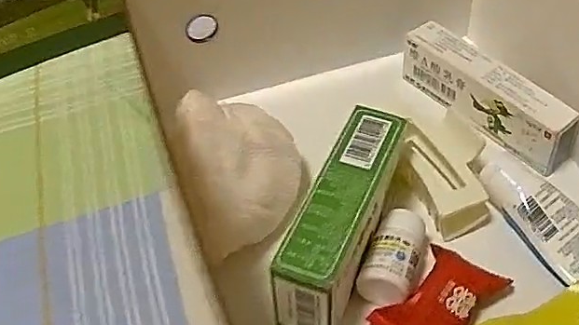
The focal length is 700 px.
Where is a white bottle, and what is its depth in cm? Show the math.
Pixel: (395, 254)
Edge pixels: (377, 303), (414, 213)
Size in the image = sqrt((414 - 377)^2 + (303 - 213)^2) = 97 px
Actual size ≈ 5.2 cm
Distance from the camera = focal length * actual size / size in the image = 700 * 5.2 / 97 = 37.5 cm
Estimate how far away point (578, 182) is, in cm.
42.2
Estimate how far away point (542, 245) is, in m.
0.374
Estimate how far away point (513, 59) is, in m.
0.466
